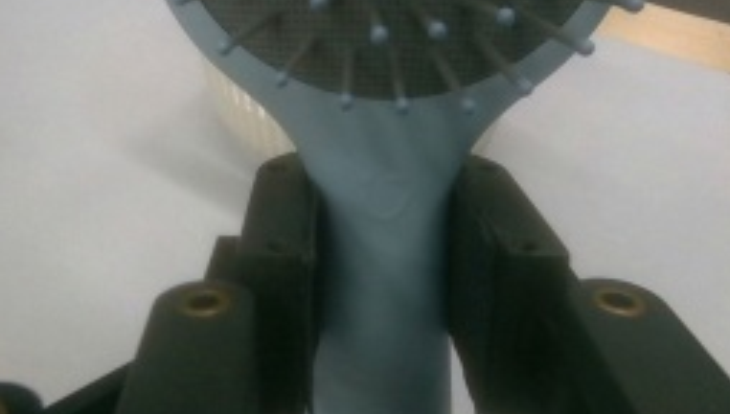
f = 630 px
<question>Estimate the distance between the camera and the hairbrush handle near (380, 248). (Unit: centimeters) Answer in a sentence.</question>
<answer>The camera sees the hairbrush handle near (380, 248) at a depth of 8.8 cm.</answer>
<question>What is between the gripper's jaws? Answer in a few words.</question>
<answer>A hairbrush's handle</answer>
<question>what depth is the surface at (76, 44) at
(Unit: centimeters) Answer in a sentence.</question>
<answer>The distance from the camera to the surface at (76, 44) is 37.1 cm.</answer>
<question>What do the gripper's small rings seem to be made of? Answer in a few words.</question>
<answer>Brass-coloured metal</answer>
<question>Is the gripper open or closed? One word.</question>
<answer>Closed</answer>
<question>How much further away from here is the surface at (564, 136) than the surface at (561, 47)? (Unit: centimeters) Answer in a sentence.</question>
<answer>The difference in camera distance, the surface at (564, 136) minus the surface at (561, 47), is 23.4 cm.</answer>
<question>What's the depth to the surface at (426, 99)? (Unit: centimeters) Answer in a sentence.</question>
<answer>The z-distance from the camera to the surface at (426, 99) is 8.3 cm.</answer>
